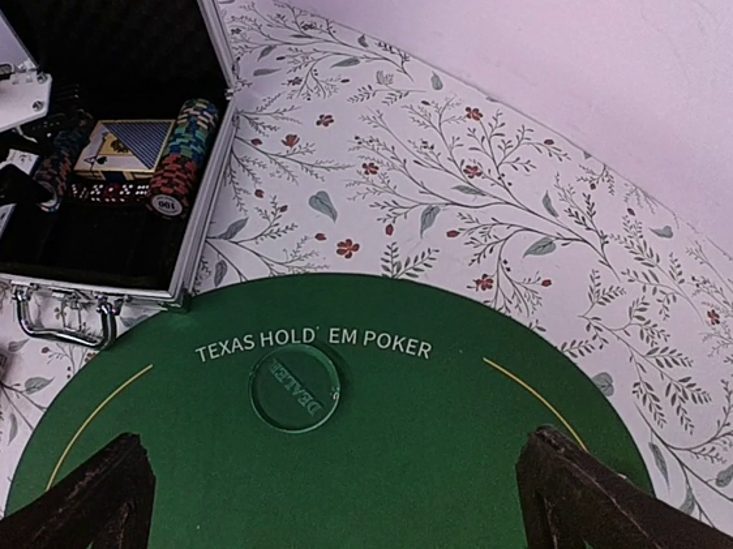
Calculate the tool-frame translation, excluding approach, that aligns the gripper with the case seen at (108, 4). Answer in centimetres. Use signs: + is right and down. (-18.7, -13.1)
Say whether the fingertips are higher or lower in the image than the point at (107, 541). higher
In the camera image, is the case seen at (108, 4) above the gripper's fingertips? yes
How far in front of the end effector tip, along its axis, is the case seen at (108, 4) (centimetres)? 30.2
